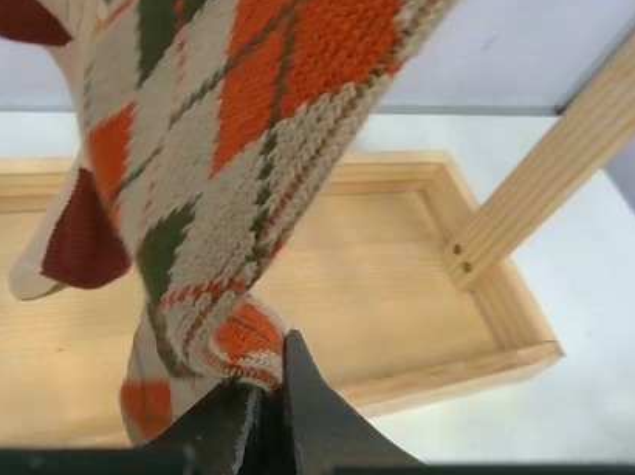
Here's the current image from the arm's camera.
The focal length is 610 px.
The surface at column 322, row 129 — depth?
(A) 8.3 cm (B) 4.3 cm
A
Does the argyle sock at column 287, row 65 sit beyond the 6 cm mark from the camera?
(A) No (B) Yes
B
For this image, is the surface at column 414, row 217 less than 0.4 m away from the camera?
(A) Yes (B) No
B
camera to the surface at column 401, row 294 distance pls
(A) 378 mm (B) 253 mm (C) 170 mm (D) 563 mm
D
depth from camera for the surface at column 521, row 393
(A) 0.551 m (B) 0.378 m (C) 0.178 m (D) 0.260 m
A
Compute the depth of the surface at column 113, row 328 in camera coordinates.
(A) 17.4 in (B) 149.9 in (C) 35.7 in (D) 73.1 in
A
